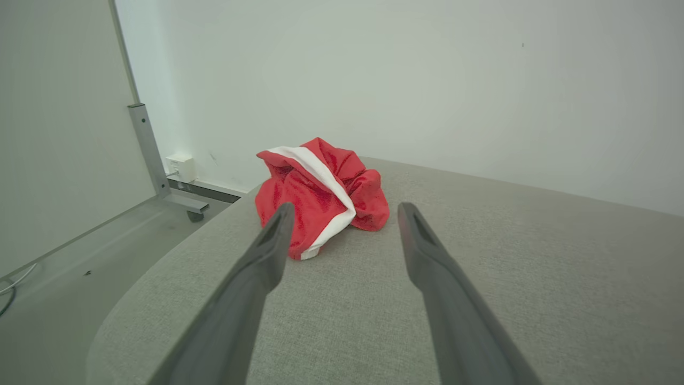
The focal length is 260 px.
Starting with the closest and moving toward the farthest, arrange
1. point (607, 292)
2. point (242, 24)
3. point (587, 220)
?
point (607, 292)
point (587, 220)
point (242, 24)

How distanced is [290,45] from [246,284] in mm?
742

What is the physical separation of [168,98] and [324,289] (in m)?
0.98

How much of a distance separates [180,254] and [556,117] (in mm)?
750

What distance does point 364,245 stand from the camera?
305 mm

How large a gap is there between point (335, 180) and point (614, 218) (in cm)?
42.7

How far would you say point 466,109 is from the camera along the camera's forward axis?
0.61 m

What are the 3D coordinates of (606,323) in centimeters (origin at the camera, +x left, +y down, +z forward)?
(-24.2, 12.2, 22.1)

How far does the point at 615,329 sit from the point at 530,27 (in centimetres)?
55.5

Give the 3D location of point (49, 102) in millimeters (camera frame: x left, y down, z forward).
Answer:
(698, -207, 593)

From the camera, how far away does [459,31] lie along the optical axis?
0.55m

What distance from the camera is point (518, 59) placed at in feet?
1.76

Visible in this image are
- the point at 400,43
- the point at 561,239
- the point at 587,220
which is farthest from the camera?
the point at 400,43

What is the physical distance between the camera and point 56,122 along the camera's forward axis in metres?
0.62

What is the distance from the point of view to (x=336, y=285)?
10.26 inches

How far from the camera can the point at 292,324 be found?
229 mm

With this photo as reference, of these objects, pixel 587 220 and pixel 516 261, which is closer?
pixel 516 261

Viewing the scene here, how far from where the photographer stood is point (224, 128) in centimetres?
88.2

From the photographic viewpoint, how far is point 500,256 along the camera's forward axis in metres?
0.29

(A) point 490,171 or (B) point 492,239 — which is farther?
(A) point 490,171

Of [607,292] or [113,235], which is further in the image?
[113,235]

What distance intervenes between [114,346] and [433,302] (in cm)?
28.8

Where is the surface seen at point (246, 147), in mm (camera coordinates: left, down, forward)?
(313, -135, 882)
